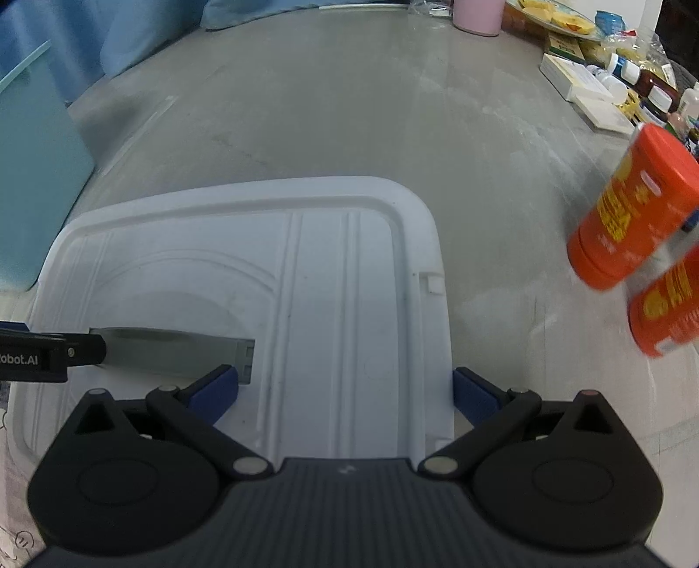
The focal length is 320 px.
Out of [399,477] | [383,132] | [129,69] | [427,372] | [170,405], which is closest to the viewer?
[399,477]

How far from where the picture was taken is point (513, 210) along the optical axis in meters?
0.20

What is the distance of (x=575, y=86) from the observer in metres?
0.24

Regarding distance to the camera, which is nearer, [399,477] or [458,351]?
[399,477]

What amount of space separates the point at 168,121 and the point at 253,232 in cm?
25.1

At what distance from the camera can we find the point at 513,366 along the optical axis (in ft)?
0.51

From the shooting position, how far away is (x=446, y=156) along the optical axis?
0.23m

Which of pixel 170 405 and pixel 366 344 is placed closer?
pixel 170 405

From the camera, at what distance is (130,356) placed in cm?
15.2

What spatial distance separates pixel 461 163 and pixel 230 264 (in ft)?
0.59

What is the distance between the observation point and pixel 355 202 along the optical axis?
0.18 meters

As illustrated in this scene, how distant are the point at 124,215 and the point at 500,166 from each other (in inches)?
11.23

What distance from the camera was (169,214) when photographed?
0.626 feet

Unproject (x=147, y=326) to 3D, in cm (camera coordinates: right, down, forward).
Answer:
(-11.4, 1.8, 16.4)

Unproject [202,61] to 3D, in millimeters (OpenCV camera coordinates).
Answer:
(-226, -368, 382)

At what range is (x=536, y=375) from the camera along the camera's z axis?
153 mm

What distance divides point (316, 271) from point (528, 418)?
0.402 feet
